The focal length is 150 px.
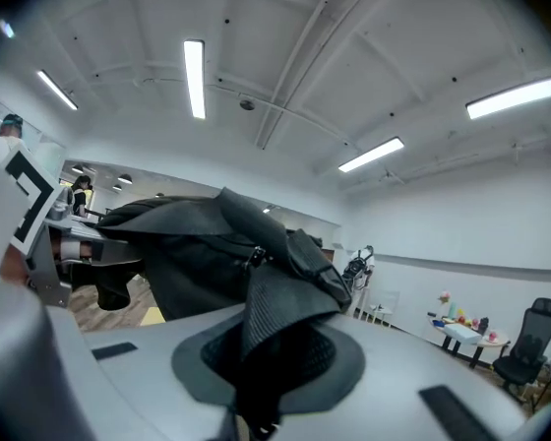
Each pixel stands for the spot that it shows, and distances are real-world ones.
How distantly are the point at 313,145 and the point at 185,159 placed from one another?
9.324 feet

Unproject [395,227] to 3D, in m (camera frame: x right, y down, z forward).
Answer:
(2.664, 0.135, 2.765)

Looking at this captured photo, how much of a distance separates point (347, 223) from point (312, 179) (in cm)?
167.6

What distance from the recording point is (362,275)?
9.813 ft

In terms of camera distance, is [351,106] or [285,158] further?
[285,158]

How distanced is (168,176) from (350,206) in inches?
188.25

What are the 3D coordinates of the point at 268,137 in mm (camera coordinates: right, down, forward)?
(-162, -1823, 3019)

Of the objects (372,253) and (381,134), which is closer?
(381,134)

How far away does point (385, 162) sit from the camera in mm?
2562

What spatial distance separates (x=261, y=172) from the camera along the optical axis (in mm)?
3437

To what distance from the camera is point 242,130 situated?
3144 mm

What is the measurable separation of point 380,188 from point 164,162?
16.802 ft

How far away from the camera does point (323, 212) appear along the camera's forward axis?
3.926m

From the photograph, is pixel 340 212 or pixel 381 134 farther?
pixel 340 212

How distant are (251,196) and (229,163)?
902mm

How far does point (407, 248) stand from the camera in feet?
7.899

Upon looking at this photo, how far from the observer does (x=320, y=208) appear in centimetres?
390.5

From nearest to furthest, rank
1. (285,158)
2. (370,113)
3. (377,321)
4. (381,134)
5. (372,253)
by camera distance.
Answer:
1. (370,113)
2. (381,134)
3. (377,321)
4. (372,253)
5. (285,158)

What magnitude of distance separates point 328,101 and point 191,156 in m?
2.892

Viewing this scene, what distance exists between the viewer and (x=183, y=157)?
9.332ft

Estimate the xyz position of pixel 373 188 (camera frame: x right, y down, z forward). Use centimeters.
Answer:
(259.2, -87.5, 348.3)

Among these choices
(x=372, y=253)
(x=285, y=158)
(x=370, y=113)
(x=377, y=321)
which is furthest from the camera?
(x=285, y=158)

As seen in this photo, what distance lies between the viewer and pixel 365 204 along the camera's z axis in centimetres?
363.8
